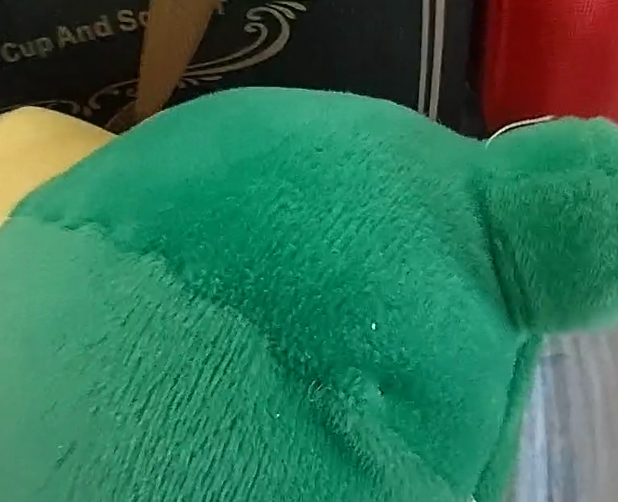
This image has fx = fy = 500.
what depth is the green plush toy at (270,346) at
5.9 centimetres.

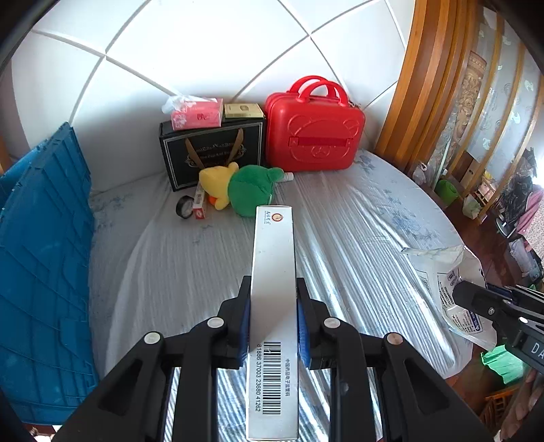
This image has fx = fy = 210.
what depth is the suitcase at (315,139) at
53.5 centimetres.

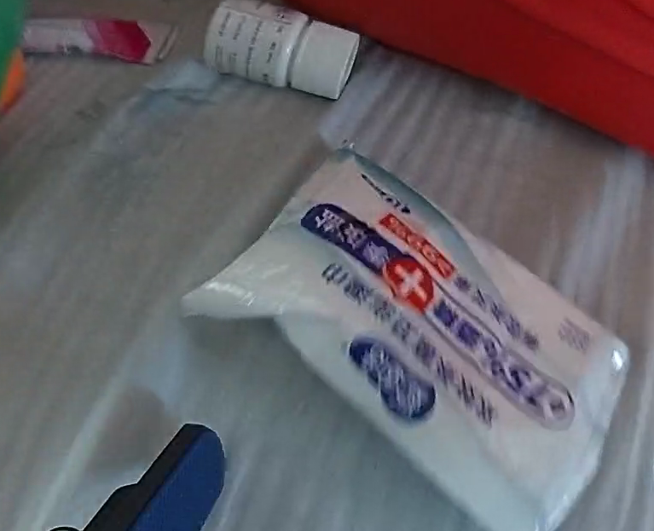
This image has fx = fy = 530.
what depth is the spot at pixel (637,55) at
13.3 centimetres.

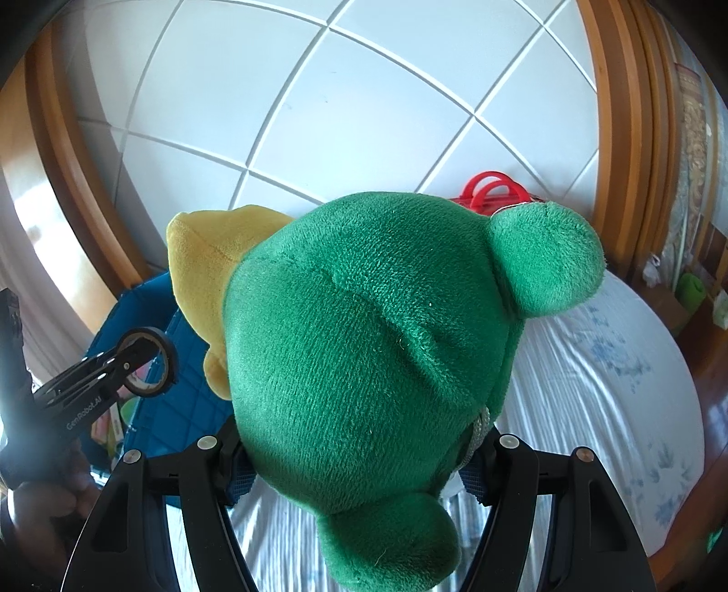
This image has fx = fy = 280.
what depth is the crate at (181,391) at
36.1 centimetres.

